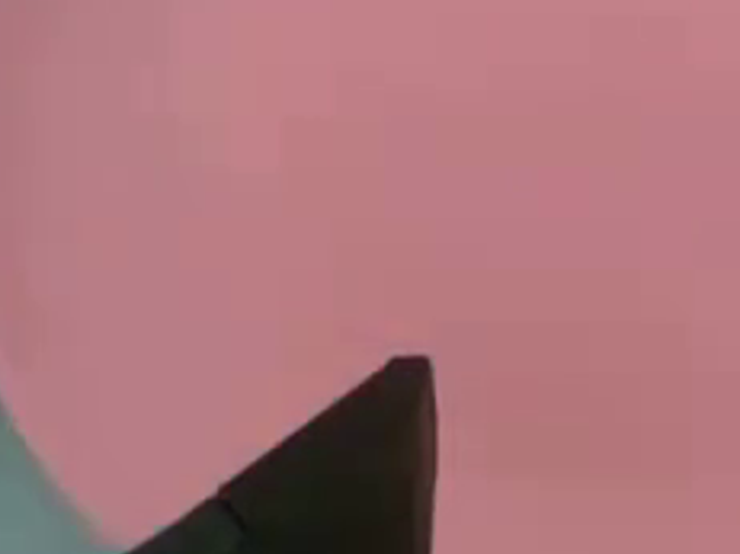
Tell me the distance from the viewpoint to pixel (731, 430).
=> Pixel (731, 430) sits about 18.0 centimetres away.
What's the depth to the plate @ (603, 72)?
=> It's about 20.1 centimetres away.
Can you tell how far pixel (20, 59) is from the camera?
=> 22.0 centimetres or so.
camera to pixel (408, 8) distance pls
=> About 21.2 centimetres.
Give me the range from the camera to pixel (200, 187).
=> About 21.2 centimetres.
Say the depth of pixel (491, 299).
=> The depth is 19.4 centimetres.
From the camera, how far is pixel (552, 366)?
=> Roughly 18.9 centimetres.
